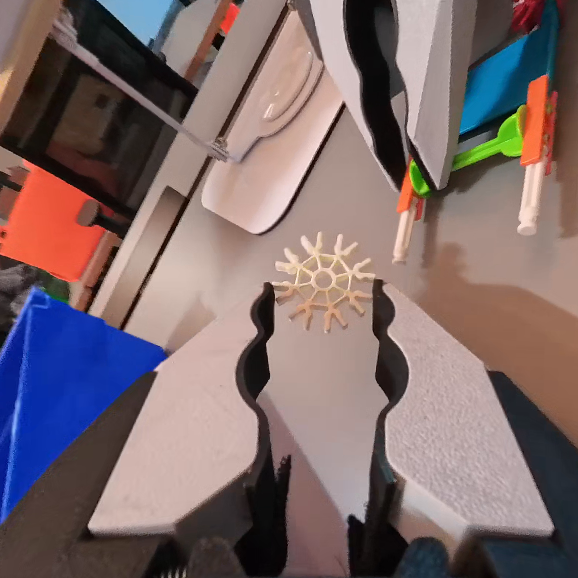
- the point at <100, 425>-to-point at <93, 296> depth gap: 186.0 centimetres
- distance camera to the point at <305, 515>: 17.1 centimetres
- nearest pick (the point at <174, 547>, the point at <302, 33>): the point at <174, 547>
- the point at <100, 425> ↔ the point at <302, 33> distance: 37.0 centimetres
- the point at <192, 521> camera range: 6.1 centimetres
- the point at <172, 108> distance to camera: 138.7 centimetres
